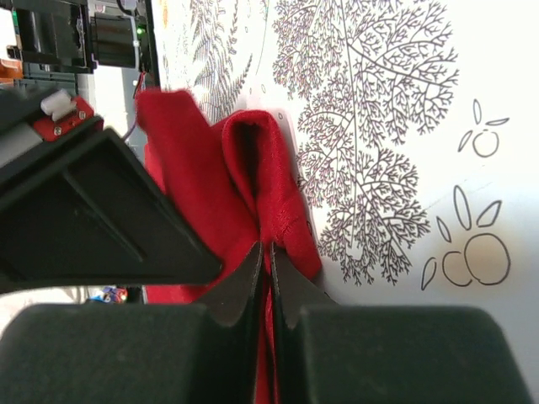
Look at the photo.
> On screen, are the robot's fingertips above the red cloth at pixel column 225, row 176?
no
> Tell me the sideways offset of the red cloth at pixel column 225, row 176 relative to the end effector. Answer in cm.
left by 1.9
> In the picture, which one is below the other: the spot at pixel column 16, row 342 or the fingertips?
the spot at pixel column 16, row 342
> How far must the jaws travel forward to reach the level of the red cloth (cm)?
2.7
